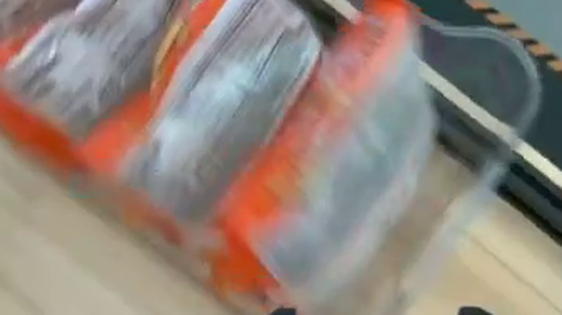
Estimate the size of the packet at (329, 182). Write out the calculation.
Physical size ≈ 12.8 cm
Edges: (254, 292), (417, 56)
Apparent size = √((417 − 254)² + (292 − 56)²) = 287 px
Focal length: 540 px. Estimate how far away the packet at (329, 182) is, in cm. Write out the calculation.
Distance = focal length × physical size ÷ apparent size = 540 × 12.8 ÷ 287 = 24.1 cm
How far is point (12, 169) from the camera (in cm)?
29.8
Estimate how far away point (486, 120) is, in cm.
31.7
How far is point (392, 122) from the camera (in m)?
0.24
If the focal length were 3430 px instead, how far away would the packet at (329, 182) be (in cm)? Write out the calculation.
Distance = focal length × physical size ÷ apparent size = 3430 × 12.8 ÷ 287 = 153.0 cm
